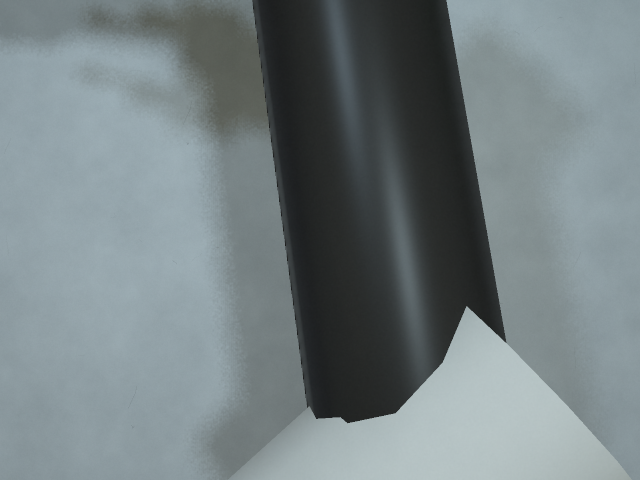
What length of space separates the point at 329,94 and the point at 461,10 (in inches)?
16.08

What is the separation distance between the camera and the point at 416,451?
0.508 ft

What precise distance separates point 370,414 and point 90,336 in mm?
432

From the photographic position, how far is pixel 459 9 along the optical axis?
53.5 centimetres

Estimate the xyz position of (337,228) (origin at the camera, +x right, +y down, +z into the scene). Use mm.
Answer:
(5, -3, 172)

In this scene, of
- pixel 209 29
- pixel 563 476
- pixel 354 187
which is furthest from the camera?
pixel 209 29

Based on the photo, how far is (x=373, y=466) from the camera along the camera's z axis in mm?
157

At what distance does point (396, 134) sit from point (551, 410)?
80 mm

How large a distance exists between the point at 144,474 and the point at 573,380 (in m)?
0.379

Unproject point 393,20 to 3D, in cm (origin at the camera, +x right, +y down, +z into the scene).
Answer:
(2.1, -6.1, 17.6)

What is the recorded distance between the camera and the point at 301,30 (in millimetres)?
180

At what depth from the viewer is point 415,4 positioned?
180mm

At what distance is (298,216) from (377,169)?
28 mm

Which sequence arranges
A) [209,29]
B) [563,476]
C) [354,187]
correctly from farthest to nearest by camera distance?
[209,29] → [354,187] → [563,476]

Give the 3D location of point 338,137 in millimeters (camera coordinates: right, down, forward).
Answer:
(5, -28, 173)

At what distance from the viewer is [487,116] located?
1.761 feet

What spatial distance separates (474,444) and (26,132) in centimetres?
50.1

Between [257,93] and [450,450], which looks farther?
[257,93]

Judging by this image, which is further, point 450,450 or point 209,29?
point 209,29

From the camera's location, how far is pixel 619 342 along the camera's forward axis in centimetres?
54.2

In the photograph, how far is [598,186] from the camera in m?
0.538

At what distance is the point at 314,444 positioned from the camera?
17.0cm

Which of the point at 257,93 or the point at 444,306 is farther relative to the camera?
the point at 257,93
